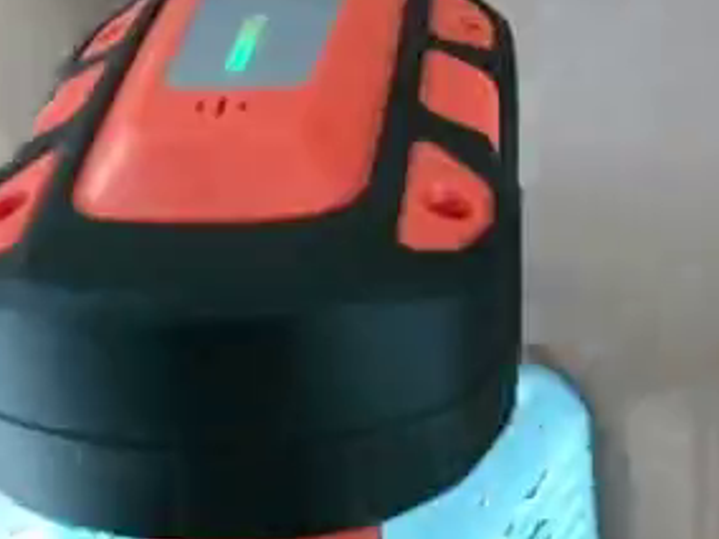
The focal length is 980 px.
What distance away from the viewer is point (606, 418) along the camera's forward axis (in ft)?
1.59

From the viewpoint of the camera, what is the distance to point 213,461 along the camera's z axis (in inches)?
3.95

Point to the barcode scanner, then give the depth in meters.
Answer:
(239,266), 0.100 meters

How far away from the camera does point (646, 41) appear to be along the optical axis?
37.6 centimetres

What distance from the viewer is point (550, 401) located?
1.484 feet

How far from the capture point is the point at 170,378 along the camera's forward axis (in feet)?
0.32

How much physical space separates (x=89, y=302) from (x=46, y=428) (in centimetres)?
1.6

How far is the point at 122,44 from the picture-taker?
14.2 centimetres

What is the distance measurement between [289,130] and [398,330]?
0.100ft

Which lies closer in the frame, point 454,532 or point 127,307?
point 127,307

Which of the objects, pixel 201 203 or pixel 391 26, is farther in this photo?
pixel 391 26

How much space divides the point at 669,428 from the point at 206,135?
39.5cm

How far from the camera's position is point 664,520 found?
1.616 feet

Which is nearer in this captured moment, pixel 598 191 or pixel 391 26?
pixel 391 26

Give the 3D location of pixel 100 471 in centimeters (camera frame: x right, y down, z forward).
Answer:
(-2.7, 2.1, 10.1)

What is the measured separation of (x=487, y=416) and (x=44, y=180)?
5.9 centimetres

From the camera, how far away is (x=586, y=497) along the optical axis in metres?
0.49

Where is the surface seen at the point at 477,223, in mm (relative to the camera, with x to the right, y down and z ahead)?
(13, -5, 109)
